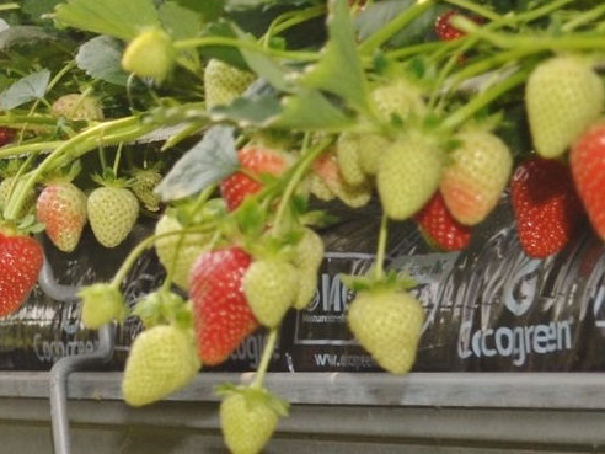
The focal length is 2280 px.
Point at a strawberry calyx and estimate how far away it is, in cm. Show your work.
Position in the image: (255, 396)
Edge pixels: (215, 386), (288, 407)
Span in the image = √((288 - 215)² + (407 - 386)²) = 76 px
Actual span ≈ 2.8 cm
Distance = focal length · actual span / span in the image = 2280 · 2.8 / 76 = 84.0 cm
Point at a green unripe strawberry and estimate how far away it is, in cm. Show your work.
Position in the image: (562, 102)
Edge pixels: (545, 156), (577, 57)
Span in the image = √((577 - 545)² + (156 - 57)²) = 104 px
Actual span ≈ 3.4 cm
Distance = focal length · actual span / span in the image = 2280 · 3.4 / 104 = 74.5 cm
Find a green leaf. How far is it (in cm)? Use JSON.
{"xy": [341, 60], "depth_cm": 75.4}
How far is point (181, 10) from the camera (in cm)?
94.7
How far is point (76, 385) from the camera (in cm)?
116.7
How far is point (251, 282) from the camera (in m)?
0.794
